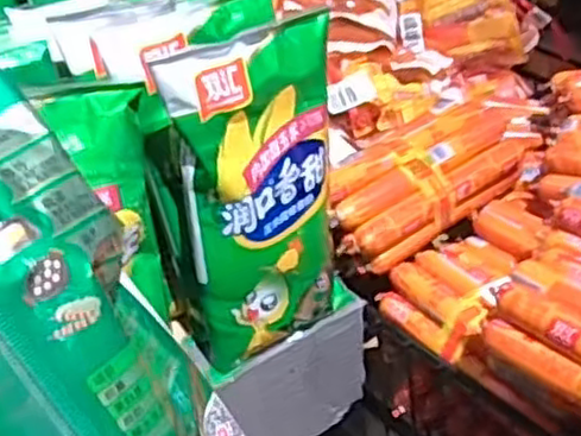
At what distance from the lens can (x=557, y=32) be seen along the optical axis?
2237 millimetres

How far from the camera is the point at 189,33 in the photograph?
0.446 meters

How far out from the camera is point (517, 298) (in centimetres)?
41.7

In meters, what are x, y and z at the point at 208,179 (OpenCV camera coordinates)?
(-0.041, -0.019, 0.425)

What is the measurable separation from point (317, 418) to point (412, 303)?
4.47 inches

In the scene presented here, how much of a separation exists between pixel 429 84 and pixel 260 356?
332 millimetres

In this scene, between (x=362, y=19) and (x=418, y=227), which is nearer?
(x=418, y=227)

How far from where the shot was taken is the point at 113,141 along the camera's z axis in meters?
0.405

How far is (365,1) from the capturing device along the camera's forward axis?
766mm

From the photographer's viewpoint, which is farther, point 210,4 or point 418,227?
point 418,227

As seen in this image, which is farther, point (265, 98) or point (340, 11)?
point (340, 11)

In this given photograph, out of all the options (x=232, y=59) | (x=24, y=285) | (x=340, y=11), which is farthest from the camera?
(x=340, y=11)

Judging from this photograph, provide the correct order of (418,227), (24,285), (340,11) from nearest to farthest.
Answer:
(24,285)
(418,227)
(340,11)

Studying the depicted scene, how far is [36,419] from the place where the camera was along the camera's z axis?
0.190 m

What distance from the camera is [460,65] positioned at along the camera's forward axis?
2.656 feet

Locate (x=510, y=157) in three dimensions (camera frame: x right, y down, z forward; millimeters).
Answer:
(160, -44, 574)

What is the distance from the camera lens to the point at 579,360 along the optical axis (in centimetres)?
39.0

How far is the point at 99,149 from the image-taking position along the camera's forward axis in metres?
0.404

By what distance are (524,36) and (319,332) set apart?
0.432 meters

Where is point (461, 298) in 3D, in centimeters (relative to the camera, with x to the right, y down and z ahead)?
(11.0, 5.2, 50.6)

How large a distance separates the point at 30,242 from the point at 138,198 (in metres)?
0.226

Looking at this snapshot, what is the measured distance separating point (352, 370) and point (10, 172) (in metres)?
0.397

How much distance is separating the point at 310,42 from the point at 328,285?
0.501 feet
